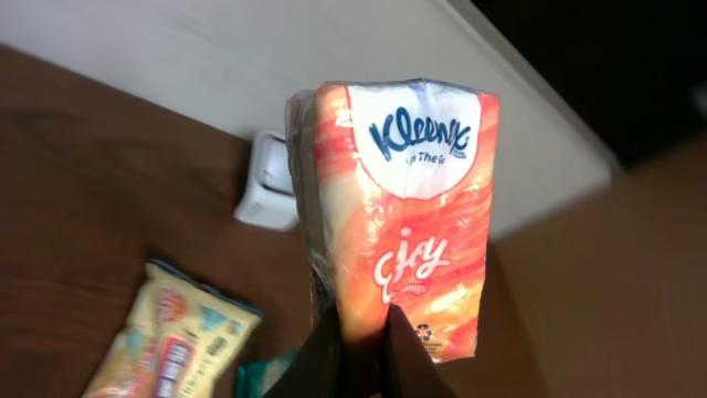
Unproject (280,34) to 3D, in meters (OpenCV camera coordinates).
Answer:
(-0.098, -0.211, 0.459)

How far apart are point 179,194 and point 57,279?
6.55 inches

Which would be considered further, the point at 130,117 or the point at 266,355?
the point at 130,117

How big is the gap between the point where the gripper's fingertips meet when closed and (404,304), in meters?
0.015

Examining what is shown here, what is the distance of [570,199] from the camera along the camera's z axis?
0.936 meters

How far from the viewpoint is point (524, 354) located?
0.874m

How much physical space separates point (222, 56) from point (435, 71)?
0.999 feet

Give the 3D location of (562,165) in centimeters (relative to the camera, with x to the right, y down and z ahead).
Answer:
(46.1, -7.6, 79.7)

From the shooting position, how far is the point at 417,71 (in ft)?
1.752

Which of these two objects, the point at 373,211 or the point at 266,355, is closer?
the point at 373,211

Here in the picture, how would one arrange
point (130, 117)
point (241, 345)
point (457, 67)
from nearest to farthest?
point (241, 345) → point (130, 117) → point (457, 67)

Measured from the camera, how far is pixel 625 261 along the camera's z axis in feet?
2.673

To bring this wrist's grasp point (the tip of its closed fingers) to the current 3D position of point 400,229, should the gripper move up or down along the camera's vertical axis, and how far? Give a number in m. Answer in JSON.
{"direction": "up", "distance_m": 0.027}

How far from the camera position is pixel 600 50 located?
61.5 cm

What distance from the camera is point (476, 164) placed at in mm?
97

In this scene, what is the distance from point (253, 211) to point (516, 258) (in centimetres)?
79.3

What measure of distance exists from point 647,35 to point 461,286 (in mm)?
746

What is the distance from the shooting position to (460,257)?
0.100 metres

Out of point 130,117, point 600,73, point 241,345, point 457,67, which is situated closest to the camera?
point 241,345

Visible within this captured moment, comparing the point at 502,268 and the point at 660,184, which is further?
the point at 502,268

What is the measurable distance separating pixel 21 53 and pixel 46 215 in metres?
0.220

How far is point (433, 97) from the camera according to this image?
8.6 cm

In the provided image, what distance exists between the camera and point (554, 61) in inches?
24.43

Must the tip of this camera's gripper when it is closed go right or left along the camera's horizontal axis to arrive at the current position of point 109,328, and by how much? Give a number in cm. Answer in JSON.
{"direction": "left", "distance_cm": 24.8}

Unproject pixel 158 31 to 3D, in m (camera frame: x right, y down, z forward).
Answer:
(-0.243, -0.206, 0.435)

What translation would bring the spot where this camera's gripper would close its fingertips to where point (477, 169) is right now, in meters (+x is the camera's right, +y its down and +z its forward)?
(0.034, -0.042, 0.002)

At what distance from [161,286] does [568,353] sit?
0.896 metres
